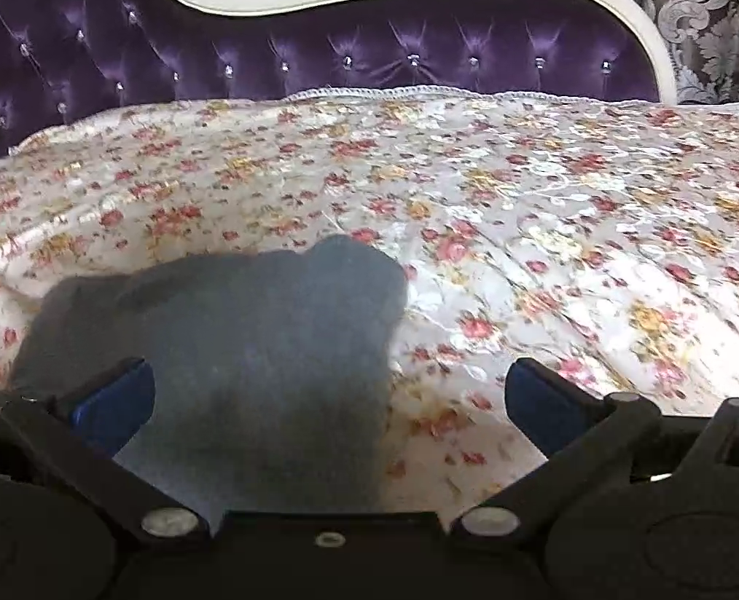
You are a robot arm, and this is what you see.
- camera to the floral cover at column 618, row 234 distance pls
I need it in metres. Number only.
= 0.402
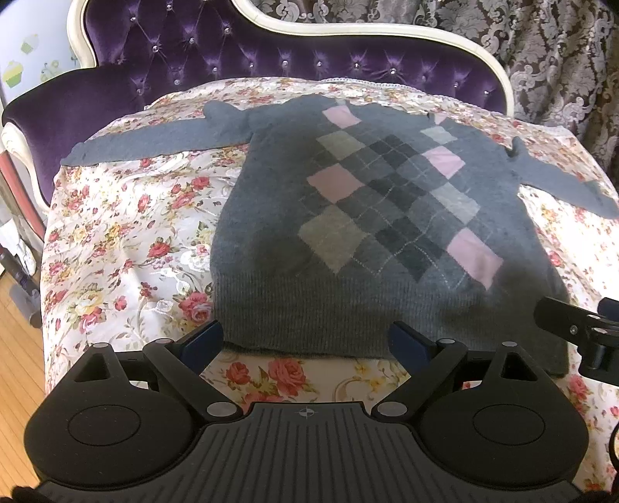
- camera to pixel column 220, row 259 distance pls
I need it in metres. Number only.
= 0.225
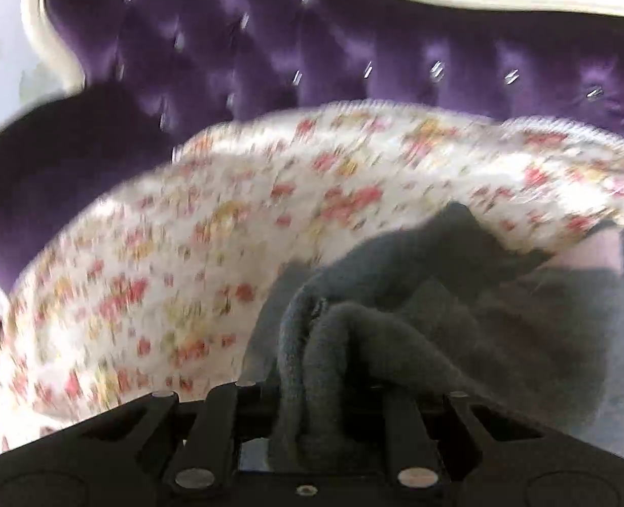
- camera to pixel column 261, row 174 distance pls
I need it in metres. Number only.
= 0.388
